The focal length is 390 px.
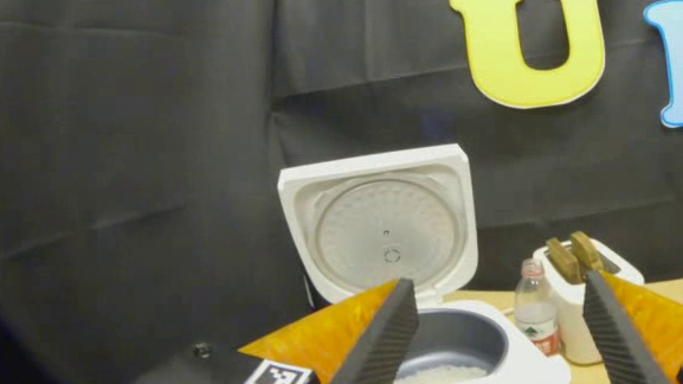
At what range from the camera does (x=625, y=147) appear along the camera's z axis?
0.622 metres

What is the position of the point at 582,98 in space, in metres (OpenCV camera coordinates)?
(0.500, -0.212, 0.646)

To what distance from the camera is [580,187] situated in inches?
27.48

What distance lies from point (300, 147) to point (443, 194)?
24.06 inches

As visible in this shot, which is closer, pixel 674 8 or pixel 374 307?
pixel 374 307

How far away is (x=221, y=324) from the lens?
835 mm

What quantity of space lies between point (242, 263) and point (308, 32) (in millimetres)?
696

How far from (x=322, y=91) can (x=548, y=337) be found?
32.20 inches

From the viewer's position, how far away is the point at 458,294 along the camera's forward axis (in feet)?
2.931

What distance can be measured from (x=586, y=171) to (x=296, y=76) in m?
0.792

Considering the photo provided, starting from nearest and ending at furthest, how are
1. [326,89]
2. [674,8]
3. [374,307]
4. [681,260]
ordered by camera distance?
[374,307] → [674,8] → [681,260] → [326,89]

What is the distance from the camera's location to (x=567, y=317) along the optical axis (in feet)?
1.562

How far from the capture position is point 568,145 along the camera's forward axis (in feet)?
2.261

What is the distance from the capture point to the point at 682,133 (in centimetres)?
54.1

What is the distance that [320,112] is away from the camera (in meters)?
0.987

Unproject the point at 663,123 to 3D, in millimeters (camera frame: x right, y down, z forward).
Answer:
(660, -135, 562)

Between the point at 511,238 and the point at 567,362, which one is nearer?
the point at 567,362
